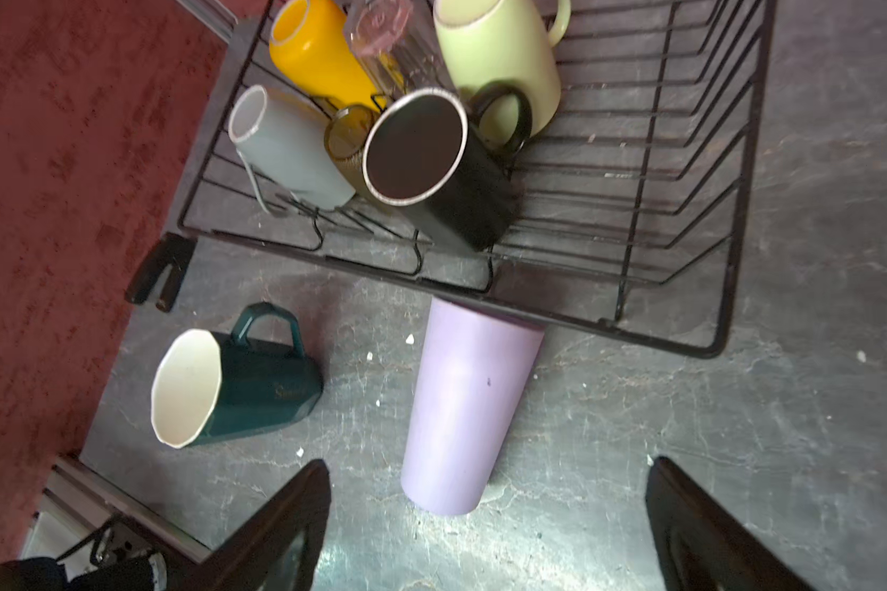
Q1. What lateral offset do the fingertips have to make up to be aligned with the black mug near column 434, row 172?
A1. left by 32 mm

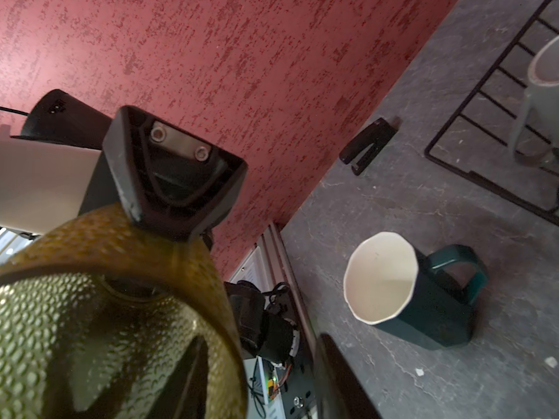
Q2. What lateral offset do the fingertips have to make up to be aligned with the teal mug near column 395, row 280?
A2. right by 146 mm

